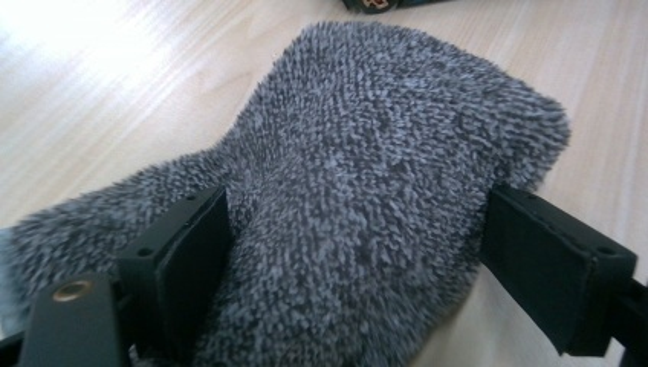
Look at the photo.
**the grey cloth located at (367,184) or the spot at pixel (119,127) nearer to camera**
grey cloth located at (367,184)

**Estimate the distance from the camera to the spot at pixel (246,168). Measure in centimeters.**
10

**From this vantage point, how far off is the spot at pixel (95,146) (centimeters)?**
14

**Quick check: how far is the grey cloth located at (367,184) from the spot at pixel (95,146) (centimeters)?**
12

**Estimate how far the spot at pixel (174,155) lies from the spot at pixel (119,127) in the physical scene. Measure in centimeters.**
3

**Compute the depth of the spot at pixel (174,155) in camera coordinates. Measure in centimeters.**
14

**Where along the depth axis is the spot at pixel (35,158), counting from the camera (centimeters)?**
14

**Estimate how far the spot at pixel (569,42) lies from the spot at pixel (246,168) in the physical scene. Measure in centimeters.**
15

